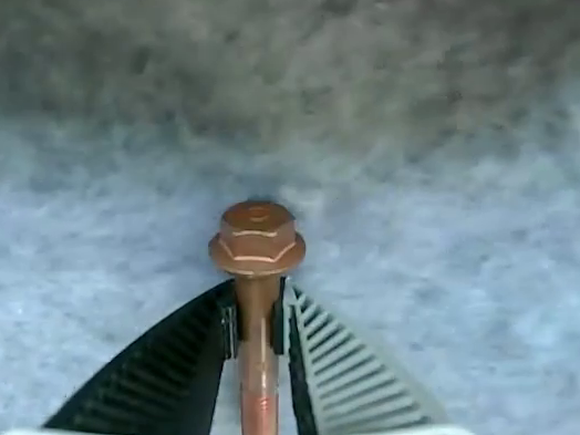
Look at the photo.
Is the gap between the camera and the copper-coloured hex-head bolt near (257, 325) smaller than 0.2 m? yes
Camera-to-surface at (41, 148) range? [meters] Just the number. 0.096
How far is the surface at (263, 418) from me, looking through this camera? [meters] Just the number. 0.127
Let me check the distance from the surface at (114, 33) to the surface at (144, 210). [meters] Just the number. 0.035
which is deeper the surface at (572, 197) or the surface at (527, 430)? surface at (527, 430)
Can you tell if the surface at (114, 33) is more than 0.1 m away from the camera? no
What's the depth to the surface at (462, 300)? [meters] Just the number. 0.115
